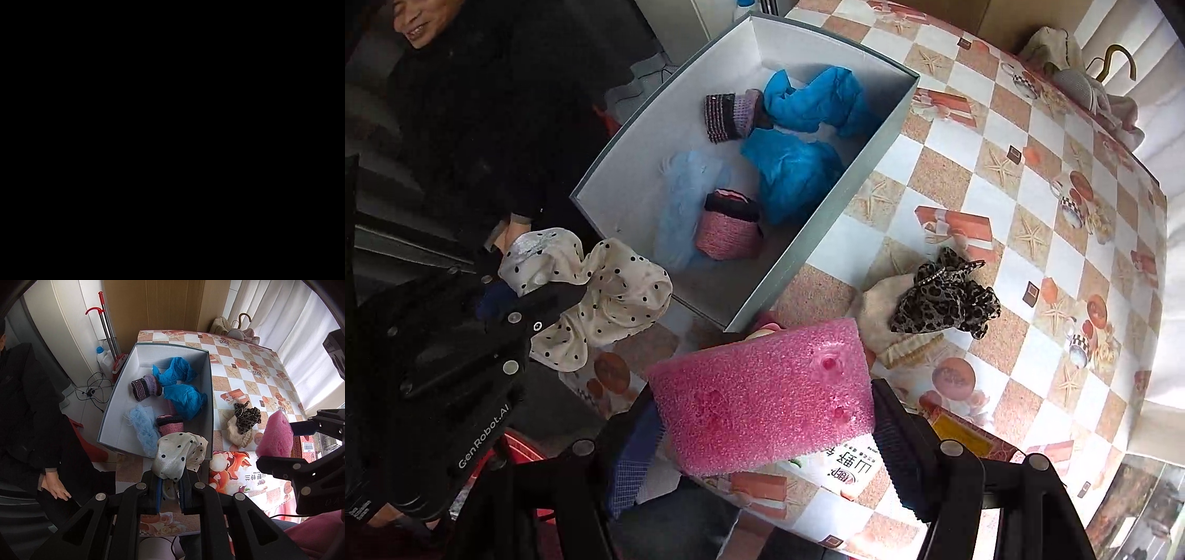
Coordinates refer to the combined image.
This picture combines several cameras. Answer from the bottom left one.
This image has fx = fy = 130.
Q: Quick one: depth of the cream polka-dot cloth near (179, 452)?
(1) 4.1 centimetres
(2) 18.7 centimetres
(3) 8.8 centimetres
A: (3) 8.8 centimetres
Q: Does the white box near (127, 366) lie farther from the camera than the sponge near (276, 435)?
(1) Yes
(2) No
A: (1) Yes
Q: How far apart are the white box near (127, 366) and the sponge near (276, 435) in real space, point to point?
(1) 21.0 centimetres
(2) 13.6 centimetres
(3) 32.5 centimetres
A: (3) 32.5 centimetres
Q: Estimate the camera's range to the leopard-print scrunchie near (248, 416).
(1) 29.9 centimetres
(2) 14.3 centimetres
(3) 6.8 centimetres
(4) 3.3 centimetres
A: (1) 29.9 centimetres
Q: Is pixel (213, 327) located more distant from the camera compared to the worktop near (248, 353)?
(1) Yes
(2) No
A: (1) Yes
